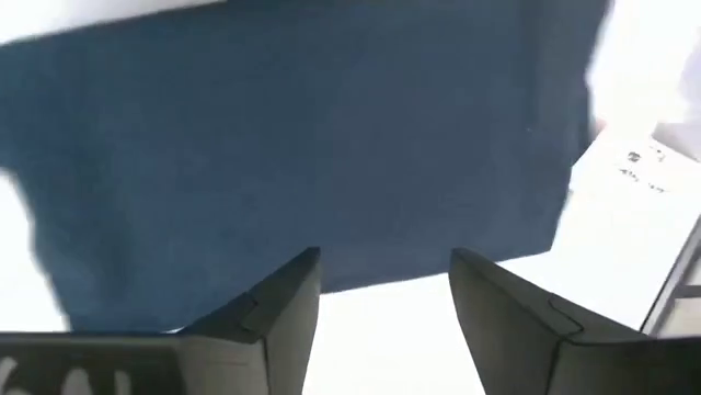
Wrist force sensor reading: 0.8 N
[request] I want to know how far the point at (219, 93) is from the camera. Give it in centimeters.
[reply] 13.6 centimeters
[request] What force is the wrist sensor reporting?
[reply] 0.8 N
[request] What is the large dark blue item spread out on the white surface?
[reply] It looks like a piece of dark blue cloth laid flat.
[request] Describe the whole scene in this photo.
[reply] A dark blue piece of fabric lies spread out on a bright white surface. Two dark gripper fingers reach in from the bottom edge, and a white area with small dark markings is visible on the right.
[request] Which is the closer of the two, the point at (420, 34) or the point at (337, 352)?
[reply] the point at (420, 34)
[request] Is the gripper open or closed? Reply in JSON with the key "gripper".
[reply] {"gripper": "open"}
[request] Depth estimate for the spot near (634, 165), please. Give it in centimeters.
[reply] 17.5 centimeters
